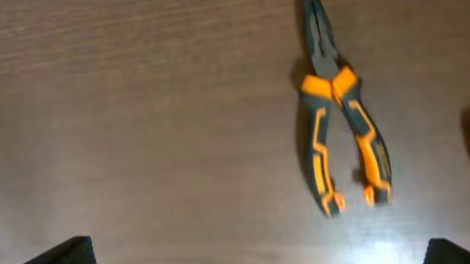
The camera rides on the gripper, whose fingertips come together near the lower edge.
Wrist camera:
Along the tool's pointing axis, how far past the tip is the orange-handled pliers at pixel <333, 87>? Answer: 15.3 cm
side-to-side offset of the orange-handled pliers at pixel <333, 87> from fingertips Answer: right: 5.2 cm
